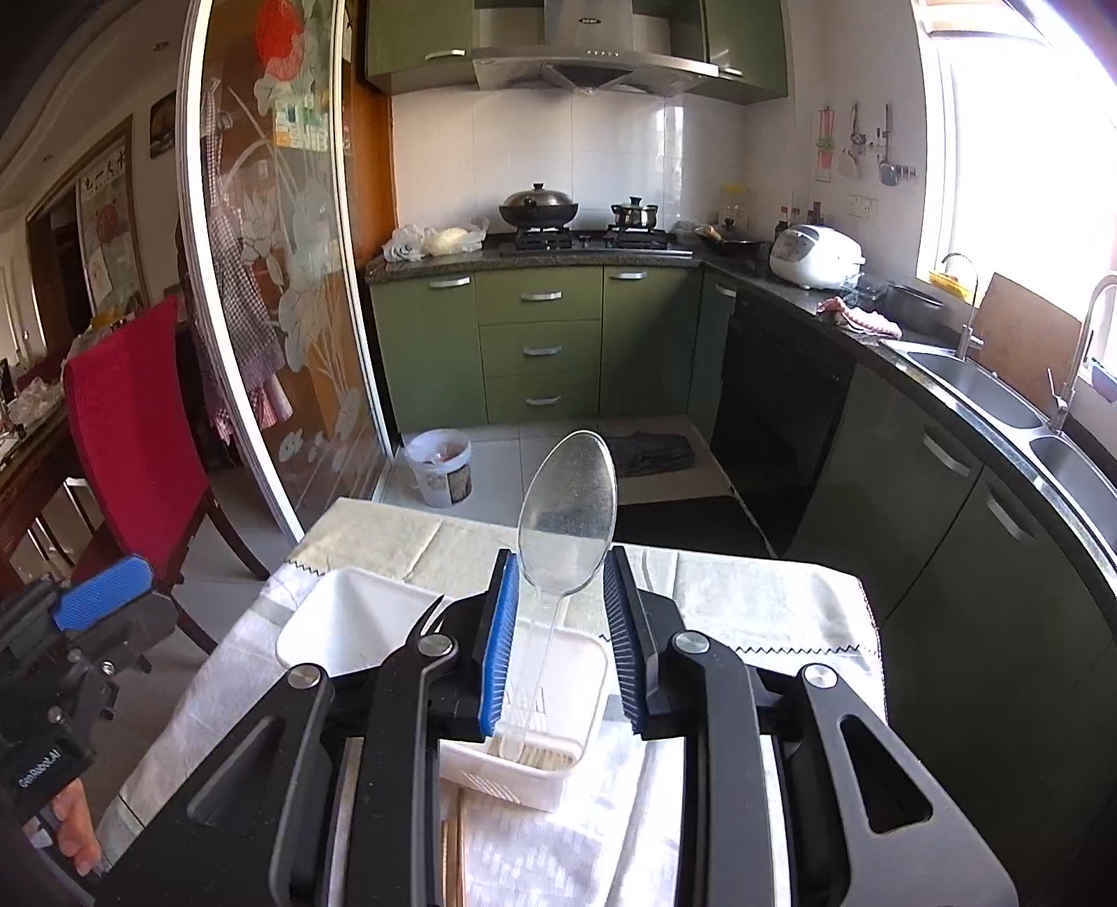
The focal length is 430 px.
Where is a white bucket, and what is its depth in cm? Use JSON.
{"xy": [440, 468], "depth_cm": 143.1}
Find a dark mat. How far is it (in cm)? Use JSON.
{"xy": [653, 454], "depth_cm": 173.3}
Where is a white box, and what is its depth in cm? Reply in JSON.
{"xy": [594, 670], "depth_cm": 15.9}
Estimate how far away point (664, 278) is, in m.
1.489
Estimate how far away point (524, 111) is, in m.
1.469
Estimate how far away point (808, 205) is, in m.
1.315
